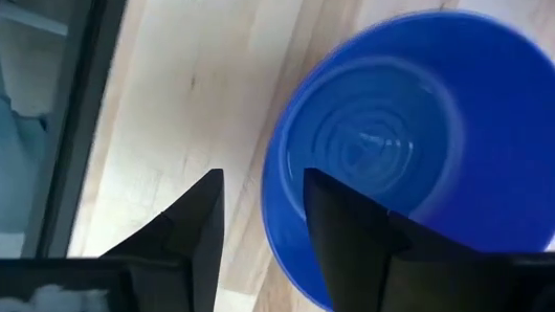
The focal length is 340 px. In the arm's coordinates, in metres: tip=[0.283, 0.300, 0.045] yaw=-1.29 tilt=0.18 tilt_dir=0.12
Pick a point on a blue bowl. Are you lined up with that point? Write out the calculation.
Blue bowl: at (427, 114)
Where the gripper would land: (259, 151)
Error right in the picture ≈ 0.082 m
Error up in the picture ≈ 0.016 m
Picture right, in the arm's axes = (cos(yaw), sin(yaw)) = (cos(-1.29), sin(-1.29)) = (0.277, -0.961)
Picture up, in the arm's axes = (-sin(yaw), cos(yaw)) = (0.961, 0.277)
Move = error right * picture right + error up * picture up = 0.082 * (0.277, -0.961) + 0.016 * (0.961, 0.277) = (0.038, -0.074) m
New position = tip + move = (0.283, 0.300) + (0.038, -0.074) = (0.321, 0.226) m
Length of the move = sqrt(0.038^2 + (-0.074)^2) = 0.083 m
Lined up (within 0.02 m)? 0.083 >= 0.02, so no
